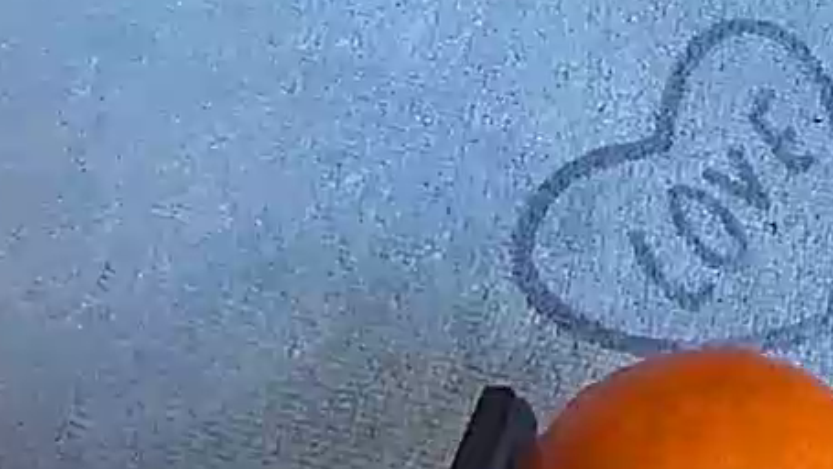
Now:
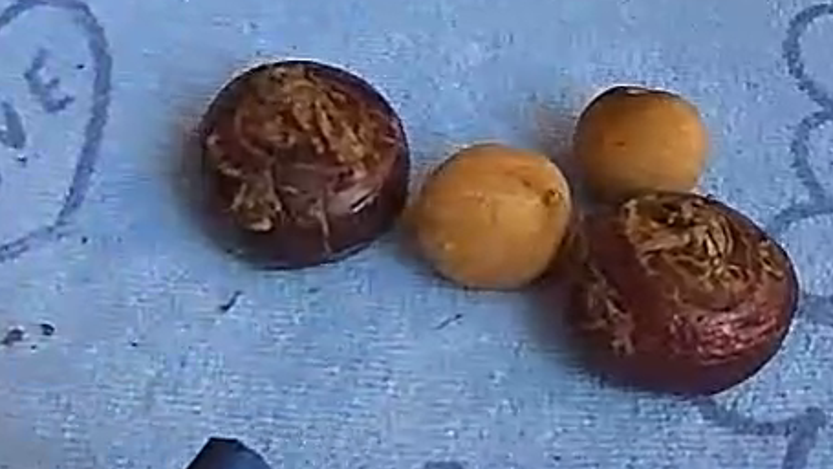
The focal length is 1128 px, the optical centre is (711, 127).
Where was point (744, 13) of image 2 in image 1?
out of view
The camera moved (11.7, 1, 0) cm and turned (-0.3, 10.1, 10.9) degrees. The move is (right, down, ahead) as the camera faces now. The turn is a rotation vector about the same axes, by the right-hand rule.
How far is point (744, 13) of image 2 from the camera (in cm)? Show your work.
Same point in image 1: out of view, so can't triangulate
Estimated depth ~ 27.9 cm
